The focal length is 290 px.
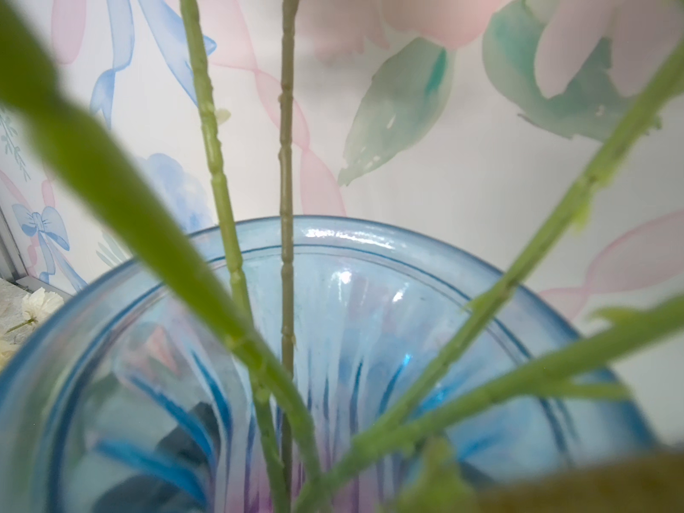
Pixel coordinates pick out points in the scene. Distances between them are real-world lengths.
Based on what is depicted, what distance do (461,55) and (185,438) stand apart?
0.700 feet

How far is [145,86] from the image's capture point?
232mm

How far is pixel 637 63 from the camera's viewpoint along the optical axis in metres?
0.146

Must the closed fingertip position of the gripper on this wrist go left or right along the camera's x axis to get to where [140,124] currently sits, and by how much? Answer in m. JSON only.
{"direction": "left", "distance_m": 0.177}

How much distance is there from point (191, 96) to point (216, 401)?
0.217 meters

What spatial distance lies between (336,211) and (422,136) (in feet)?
0.241

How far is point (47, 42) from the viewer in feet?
0.804

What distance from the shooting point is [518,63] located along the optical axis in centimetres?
15.7

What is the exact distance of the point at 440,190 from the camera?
0.623ft

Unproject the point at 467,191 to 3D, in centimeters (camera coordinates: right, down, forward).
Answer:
(7.4, -3.7, 18.5)

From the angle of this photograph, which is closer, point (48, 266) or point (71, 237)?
point (71, 237)

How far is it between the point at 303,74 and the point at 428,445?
0.202 meters

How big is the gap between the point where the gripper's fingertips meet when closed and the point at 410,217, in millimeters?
143

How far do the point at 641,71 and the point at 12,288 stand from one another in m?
0.706

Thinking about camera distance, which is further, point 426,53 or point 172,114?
point 172,114

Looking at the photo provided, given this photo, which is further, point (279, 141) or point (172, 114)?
point (172, 114)

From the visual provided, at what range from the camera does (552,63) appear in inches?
6.05

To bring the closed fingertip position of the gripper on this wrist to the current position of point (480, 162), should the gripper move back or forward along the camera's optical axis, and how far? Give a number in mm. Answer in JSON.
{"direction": "forward", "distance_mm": 85}

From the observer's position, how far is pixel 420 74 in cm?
17.1

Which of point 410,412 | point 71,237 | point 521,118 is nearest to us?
point 410,412

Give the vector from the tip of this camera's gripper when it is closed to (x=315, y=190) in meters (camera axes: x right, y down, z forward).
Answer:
(-0.008, -0.097, 0.124)

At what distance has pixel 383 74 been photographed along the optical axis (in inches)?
6.95

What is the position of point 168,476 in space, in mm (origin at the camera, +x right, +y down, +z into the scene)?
(-39, 47, 60)

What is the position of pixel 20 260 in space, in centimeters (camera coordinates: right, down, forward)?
(-56.4, 0.7, 43.5)

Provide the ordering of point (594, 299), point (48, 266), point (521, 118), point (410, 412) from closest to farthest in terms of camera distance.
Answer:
1. point (410, 412)
2. point (521, 118)
3. point (594, 299)
4. point (48, 266)

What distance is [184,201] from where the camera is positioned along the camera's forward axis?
0.264m

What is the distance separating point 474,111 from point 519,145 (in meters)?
0.029
